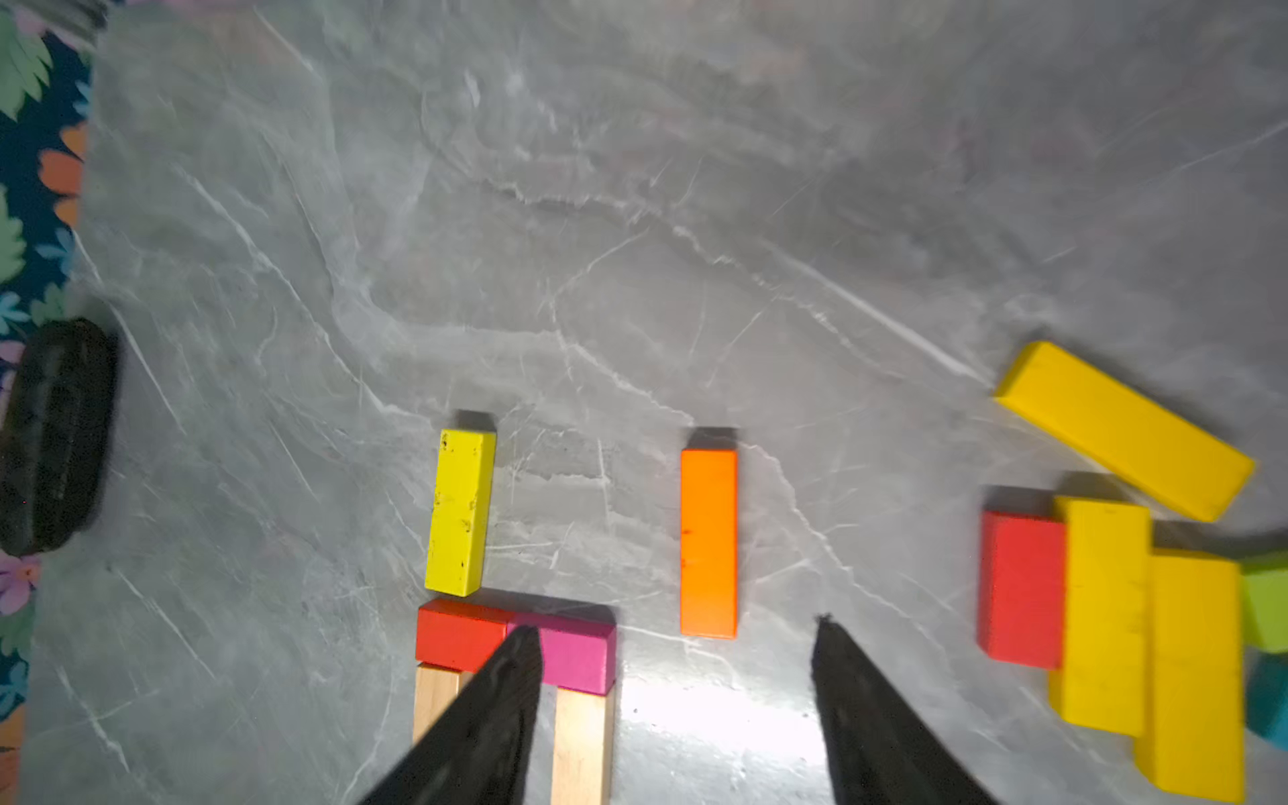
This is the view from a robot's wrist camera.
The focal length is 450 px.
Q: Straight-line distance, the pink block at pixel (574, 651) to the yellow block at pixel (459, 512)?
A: Roughly 4 inches
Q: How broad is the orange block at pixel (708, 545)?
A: Roughly 1 inch
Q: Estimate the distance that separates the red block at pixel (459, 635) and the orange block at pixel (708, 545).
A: Roughly 6 inches
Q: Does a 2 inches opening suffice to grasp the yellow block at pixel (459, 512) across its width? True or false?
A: True
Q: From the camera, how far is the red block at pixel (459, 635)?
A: Roughly 10 inches
